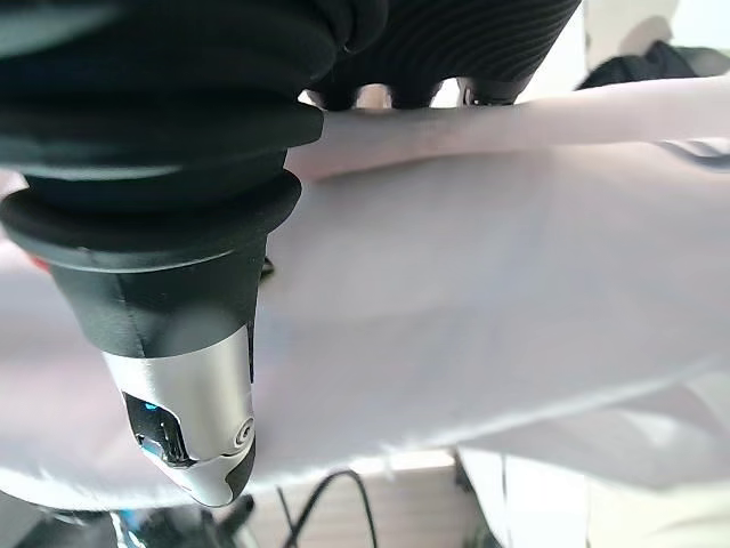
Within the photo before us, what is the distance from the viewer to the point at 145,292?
0.195 ft

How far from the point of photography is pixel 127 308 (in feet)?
0.20

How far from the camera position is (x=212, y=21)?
36 millimetres

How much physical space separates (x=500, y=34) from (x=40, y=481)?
17.8 cm

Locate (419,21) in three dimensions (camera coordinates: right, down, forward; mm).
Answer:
(15, -56, 76)

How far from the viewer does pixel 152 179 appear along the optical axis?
44 mm

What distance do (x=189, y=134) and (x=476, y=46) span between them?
71 millimetres

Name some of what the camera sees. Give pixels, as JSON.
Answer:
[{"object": "fabric", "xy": [479, 264]}]

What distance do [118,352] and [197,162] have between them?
46mm

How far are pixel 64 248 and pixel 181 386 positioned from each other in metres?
0.04

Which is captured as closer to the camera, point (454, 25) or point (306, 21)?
point (306, 21)

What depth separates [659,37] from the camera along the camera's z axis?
45.2 cm

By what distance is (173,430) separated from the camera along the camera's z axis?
83 mm

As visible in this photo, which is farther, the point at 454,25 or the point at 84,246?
the point at 454,25

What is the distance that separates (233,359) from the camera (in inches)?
3.08

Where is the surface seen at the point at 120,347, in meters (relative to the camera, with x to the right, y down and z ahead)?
(-0.043, 0.011, 0.068)

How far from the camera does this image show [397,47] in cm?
8.2
